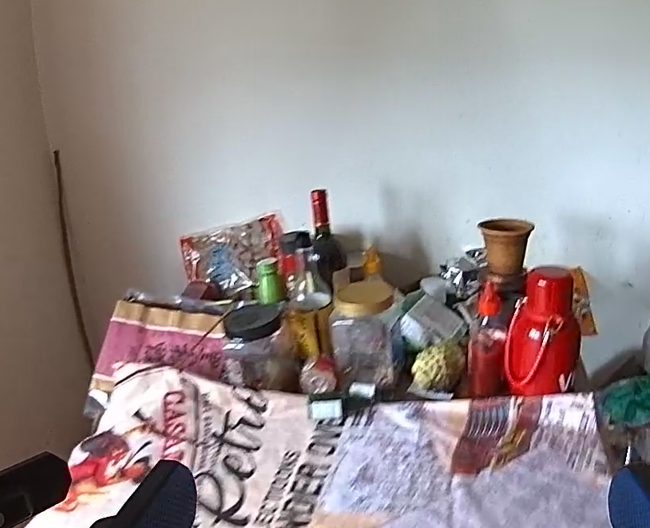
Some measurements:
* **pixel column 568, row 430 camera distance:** 0.569 metres
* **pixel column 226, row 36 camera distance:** 0.904 metres
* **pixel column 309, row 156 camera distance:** 0.951 metres
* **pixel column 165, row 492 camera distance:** 0.095 metres
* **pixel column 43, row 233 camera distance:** 1.093 metres
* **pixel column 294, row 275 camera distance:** 0.873 metres
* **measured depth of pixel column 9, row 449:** 0.915 metres
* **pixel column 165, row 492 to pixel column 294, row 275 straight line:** 0.780 metres
